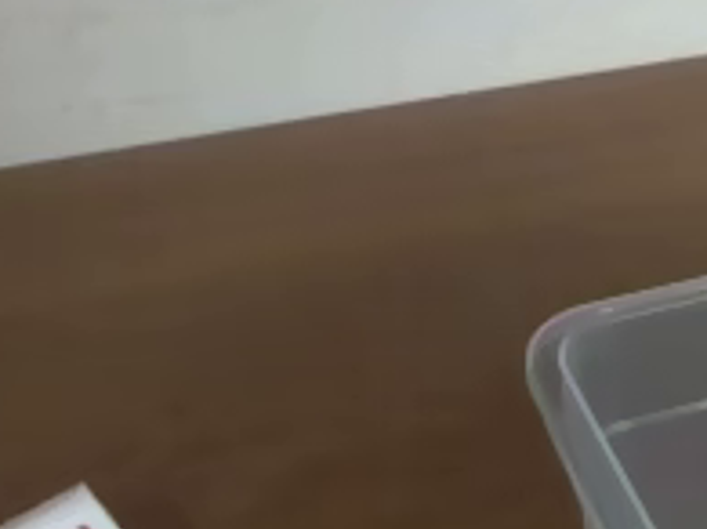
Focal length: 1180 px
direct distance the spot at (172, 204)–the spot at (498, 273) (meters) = 0.172
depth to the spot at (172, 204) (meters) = 0.562
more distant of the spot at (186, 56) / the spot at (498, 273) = spot at (186, 56)
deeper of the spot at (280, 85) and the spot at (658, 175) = spot at (280, 85)
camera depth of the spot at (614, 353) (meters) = 0.262
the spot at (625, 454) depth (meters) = 0.277
